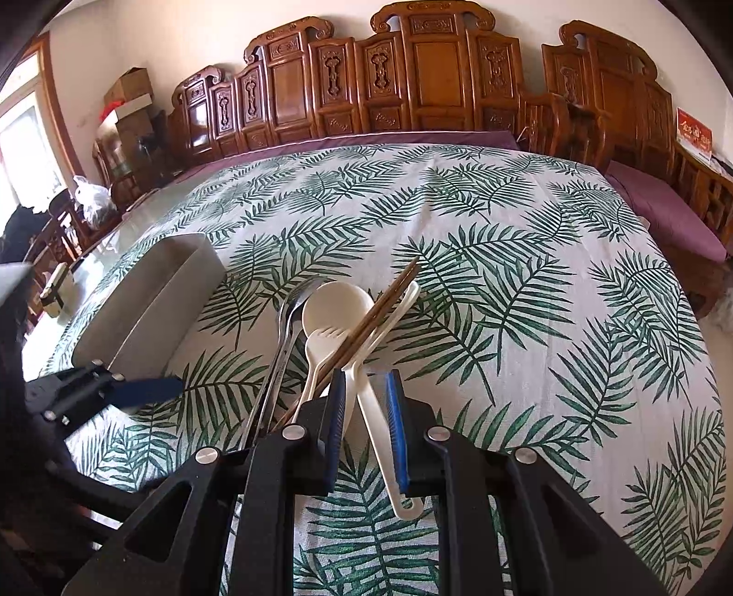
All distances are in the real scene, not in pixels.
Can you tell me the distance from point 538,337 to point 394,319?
0.370 feet

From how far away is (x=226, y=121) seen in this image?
1.258 m

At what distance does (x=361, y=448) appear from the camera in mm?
155

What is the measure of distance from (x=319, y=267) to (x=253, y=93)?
4.785 ft

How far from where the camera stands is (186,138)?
138.8 centimetres

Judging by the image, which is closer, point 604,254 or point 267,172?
point 604,254

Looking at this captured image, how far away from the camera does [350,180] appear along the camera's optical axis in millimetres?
426

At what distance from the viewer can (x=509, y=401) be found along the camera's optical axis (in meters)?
0.158

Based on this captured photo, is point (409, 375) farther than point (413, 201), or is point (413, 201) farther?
point (413, 201)

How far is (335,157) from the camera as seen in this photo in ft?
1.755

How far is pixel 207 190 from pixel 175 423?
0.587 meters

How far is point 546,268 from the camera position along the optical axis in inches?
9.12

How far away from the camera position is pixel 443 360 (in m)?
0.189

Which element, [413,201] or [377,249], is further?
[413,201]

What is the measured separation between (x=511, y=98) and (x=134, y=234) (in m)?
1.353

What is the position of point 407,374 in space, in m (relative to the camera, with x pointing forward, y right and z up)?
(0.186, 0.027, -0.051)

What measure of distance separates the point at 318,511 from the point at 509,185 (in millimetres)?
438

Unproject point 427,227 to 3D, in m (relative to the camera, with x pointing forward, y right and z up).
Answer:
(0.303, 0.067, 0.078)

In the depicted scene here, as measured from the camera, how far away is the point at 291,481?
62mm

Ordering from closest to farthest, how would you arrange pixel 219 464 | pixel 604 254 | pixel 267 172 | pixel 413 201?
1. pixel 219 464
2. pixel 604 254
3. pixel 413 201
4. pixel 267 172

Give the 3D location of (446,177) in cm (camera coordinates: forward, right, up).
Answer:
(39.5, 12.1, 18.4)

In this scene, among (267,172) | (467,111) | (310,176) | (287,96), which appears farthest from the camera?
(287,96)

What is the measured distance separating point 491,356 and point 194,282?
0.915ft
